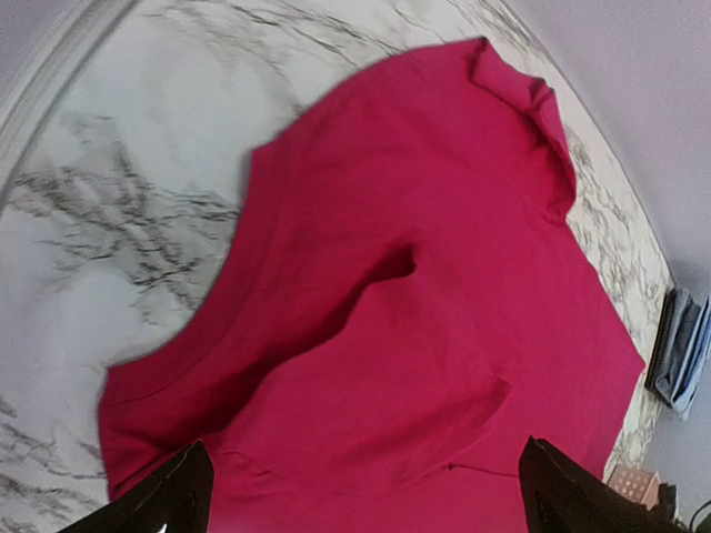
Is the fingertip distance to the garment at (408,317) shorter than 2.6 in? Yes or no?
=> no
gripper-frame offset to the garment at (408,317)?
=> right: 1.1 in, down: 1.5 in and forward: 5.7 in
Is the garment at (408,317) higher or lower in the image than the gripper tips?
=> higher
